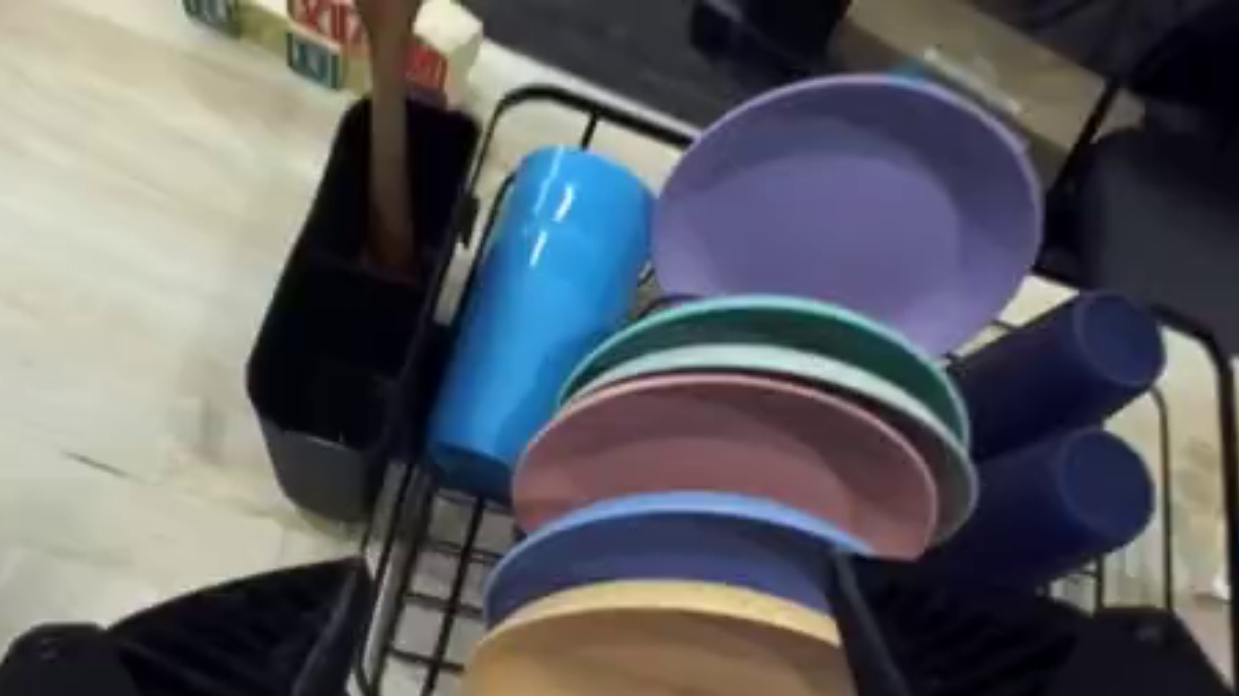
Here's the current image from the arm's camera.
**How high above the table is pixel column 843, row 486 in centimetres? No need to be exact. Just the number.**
11

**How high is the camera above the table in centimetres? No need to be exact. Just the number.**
47

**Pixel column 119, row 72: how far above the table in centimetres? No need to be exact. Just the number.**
0

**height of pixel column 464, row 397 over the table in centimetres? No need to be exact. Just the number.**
7

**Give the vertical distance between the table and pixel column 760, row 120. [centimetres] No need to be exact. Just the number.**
14

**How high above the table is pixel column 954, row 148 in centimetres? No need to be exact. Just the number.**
16

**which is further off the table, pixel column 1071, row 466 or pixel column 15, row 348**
pixel column 1071, row 466

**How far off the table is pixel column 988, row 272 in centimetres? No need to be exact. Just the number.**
11

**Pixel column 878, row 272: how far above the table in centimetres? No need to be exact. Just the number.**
8

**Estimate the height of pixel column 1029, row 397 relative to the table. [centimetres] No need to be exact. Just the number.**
9

